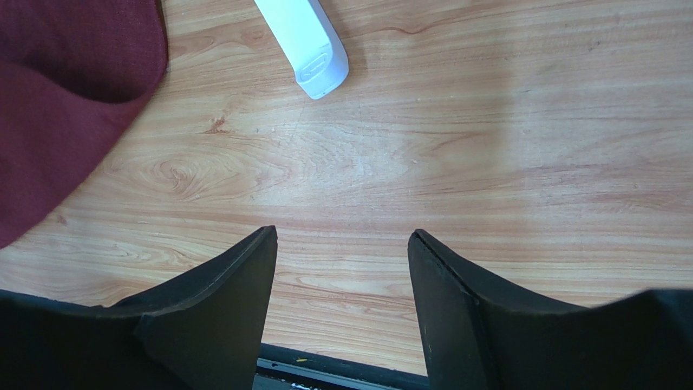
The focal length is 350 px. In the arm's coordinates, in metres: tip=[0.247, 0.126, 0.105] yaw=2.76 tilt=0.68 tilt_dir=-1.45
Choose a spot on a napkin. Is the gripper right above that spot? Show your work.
Napkin: pixel (65, 105)
Where the gripper would land: (393, 181)
Gap right in the picture ≈ -0.317 m
Gap up in the picture ≈ 0.046 m
Picture right, in the arm's axes = (cos(yaw), sin(yaw)) = (cos(2.76), sin(2.76)) = (-0.928, 0.372)
Picture up, in the arm's axes = (-sin(yaw), cos(yaw)) = (-0.372, -0.928)
Move = gap right * picture right + gap up * picture up = -0.317 * (-0.928, 0.372) + 0.046 * (-0.372, -0.928) = (0.277, -0.161) m
Goal = tip + move = (0.247, 0.126) + (0.277, -0.161) = (0.524, -0.035) m
Length of the move = sqrt(0.277^2 + (-0.161)^2) = 0.320 m
Lined up (within 0.02 m)? 0.320 >= 0.02, so no
